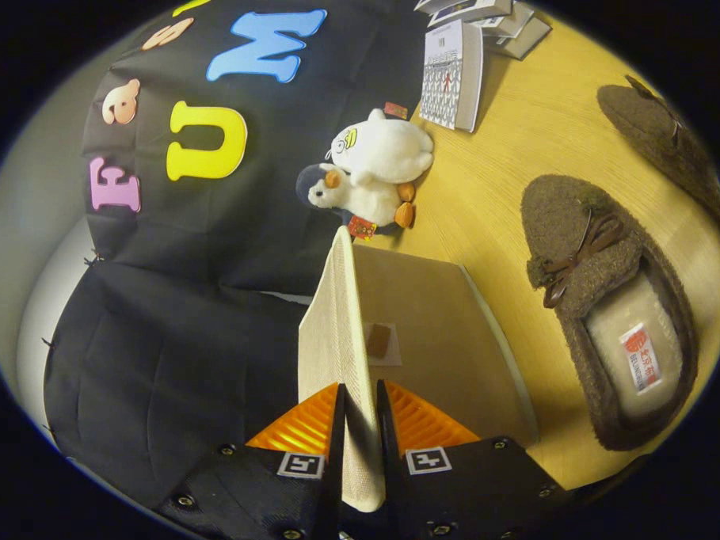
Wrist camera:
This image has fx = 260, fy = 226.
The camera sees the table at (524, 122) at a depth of 22.6 centimetres.
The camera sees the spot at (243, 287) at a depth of 110.2 centimetres.
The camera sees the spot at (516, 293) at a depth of 25.1 centimetres.
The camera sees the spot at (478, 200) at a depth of 32.4 centimetres.
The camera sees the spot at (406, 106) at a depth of 62.5 centimetres.
